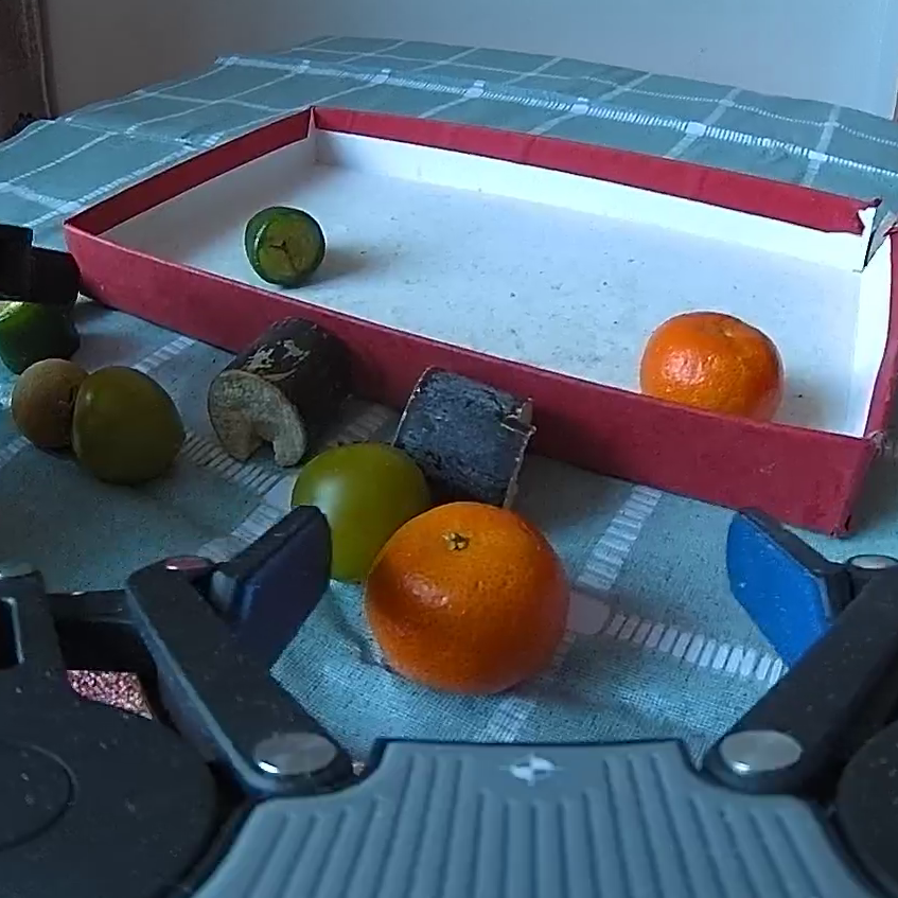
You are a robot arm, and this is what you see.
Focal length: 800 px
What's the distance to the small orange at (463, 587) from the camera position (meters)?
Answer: ~0.153 m
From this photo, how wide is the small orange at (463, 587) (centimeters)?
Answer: ~4.2 cm
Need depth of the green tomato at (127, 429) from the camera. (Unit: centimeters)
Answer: ~20.7 cm
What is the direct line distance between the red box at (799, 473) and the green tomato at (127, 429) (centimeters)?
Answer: ~18.9 cm
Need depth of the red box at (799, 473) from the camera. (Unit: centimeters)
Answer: ~20.6 cm
